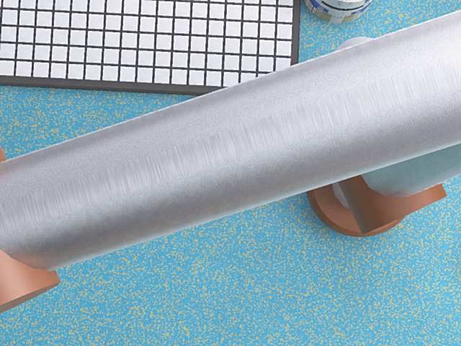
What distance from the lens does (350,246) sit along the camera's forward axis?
48.32 inches

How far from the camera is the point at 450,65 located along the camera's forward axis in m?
0.580

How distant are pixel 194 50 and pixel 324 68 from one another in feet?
2.088

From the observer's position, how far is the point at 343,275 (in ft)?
4.015

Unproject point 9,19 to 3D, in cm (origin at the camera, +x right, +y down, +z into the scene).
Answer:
(-24.3, -16.9, 122.3)

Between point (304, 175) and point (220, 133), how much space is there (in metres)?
0.051

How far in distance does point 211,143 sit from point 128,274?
63.7 centimetres

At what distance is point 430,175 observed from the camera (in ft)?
3.039

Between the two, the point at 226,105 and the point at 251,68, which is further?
the point at 251,68

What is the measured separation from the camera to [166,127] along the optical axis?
24.04 inches

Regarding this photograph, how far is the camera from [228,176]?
0.602 metres

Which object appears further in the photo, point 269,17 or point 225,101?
point 269,17

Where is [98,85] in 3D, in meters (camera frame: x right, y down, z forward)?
(-0.146, -0.096, 1.222)

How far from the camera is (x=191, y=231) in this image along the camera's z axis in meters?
1.223

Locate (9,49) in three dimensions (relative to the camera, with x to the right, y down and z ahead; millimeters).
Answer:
(-243, -136, 1219)

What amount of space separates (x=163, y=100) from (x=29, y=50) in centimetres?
15.7

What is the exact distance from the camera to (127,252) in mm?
1218

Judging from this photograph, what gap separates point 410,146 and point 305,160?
0.188 feet

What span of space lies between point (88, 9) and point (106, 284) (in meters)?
0.305

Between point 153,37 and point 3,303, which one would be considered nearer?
point 3,303

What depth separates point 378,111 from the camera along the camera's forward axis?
1.921ft
